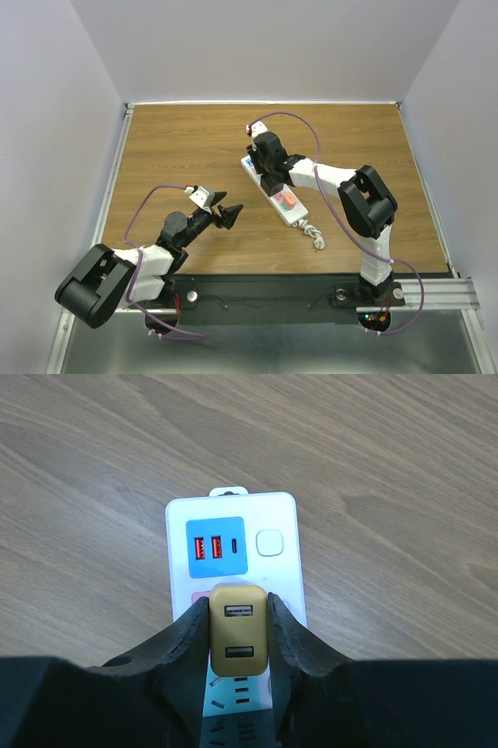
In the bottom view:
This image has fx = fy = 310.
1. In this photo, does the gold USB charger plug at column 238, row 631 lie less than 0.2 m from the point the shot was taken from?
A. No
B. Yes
B
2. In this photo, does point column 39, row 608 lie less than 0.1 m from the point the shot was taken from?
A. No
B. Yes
A
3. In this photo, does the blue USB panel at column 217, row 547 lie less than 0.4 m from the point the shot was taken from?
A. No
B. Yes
B
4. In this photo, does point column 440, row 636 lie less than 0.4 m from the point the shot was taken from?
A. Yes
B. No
A
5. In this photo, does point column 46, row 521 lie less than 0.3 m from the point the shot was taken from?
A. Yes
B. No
A
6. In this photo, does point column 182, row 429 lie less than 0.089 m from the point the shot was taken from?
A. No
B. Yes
A
